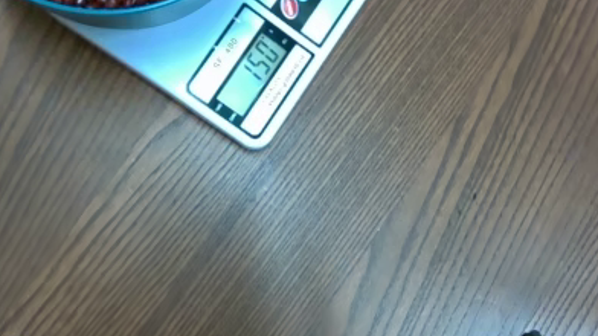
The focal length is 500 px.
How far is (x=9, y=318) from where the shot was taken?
11.65 inches

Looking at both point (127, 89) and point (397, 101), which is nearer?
point (127, 89)

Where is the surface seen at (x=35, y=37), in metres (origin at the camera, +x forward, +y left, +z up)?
(0.318, 0.172, 0.085)

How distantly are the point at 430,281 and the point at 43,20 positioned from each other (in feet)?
1.015

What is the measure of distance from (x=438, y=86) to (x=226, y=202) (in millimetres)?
167

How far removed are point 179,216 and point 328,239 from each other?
9.9cm

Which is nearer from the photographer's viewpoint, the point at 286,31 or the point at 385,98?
the point at 286,31

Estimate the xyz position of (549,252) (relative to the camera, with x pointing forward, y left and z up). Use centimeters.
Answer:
(35.0, -17.4, -5.9)

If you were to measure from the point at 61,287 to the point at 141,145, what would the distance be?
0.103 metres

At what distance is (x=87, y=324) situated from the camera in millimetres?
302

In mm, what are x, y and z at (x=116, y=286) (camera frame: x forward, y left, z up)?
(307, 116, -75)

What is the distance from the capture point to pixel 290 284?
322mm

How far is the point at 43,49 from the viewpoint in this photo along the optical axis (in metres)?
0.317

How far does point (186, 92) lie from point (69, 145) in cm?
8.5

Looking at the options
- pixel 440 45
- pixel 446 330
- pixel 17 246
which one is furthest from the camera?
pixel 440 45

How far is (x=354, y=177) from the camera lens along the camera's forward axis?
336 mm

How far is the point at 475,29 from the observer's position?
1.180ft

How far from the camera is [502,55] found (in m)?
0.360

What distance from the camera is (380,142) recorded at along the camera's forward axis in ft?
1.119

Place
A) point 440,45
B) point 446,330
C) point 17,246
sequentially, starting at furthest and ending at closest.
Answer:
point 440,45, point 446,330, point 17,246

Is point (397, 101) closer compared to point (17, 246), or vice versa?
point (17, 246)

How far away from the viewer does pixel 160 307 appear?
309 mm

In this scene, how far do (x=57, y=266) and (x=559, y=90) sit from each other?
1.190ft
